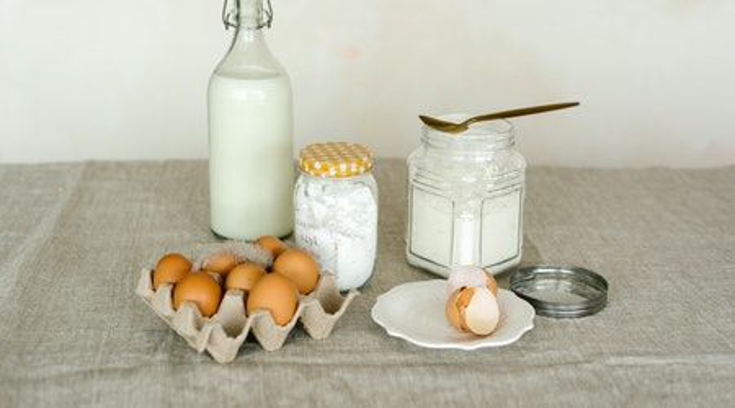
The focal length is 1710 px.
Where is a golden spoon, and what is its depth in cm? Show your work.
Pixel: (490, 116)
Edge pixels: (428, 126), (579, 103)
Size in the image = √((579 - 428)² + (126 - 103)²) = 153 px
Real size ≈ 15.3 cm
Distance from the camera = focal length · real size / size in the image = 1710 · 15.3 / 153 = 171.0 cm
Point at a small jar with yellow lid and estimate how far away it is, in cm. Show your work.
Pixel: (337, 209)
Edge pixels: (329, 142), (347, 289)
Size in the image = √((347 - 329)² + (289 - 142)²) = 148 px
Real size ≈ 14.7 cm
Distance from the camera = focal length · real size / size in the image = 1710 · 14.7 / 148 = 169.8 cm
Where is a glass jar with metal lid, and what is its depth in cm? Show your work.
Pixel: (466, 198)
Edge pixels: (448, 274), (476, 123)
Size in the image = √((476 - 448)² + (274 - 123)²) = 154 px
Real size ≈ 15.7 cm
Distance from the camera = focal length · real size / size in the image = 1710 · 15.7 / 154 = 174.3 cm
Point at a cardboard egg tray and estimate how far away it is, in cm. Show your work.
Pixel: (236, 319)
Edge pixels: (159, 315), (343, 312)
Size in the image = √((343 - 159)² + (315 - 312)²) = 184 px
Real size ≈ 16.9 cm
Distance from the camera = focal length · real size / size in the image = 1710 · 16.9 / 184 = 157.1 cm
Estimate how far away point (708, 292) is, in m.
1.731
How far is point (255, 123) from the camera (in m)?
1.821
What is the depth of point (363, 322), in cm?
165.2
